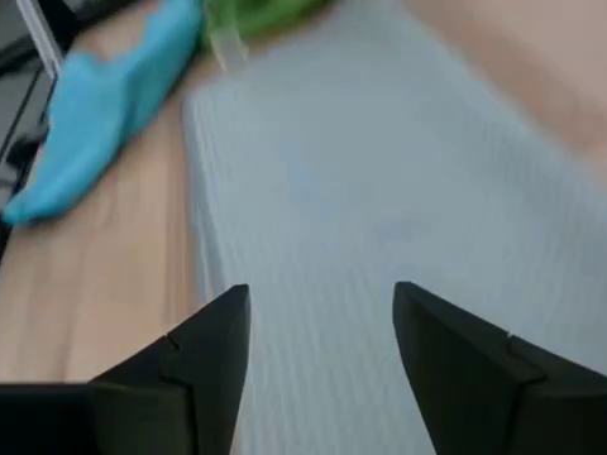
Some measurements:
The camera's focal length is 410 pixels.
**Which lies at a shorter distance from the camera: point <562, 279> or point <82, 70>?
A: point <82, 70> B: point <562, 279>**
B: point <562, 279>

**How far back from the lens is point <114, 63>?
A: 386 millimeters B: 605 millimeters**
A: 386 millimeters

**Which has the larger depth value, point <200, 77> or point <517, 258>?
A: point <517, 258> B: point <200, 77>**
B: point <200, 77>

